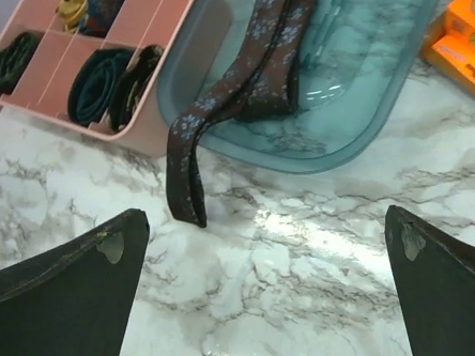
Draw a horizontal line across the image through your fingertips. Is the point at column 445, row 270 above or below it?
below
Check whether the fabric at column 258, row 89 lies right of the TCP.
no
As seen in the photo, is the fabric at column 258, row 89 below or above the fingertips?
above
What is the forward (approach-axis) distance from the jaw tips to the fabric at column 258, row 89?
261 millimeters
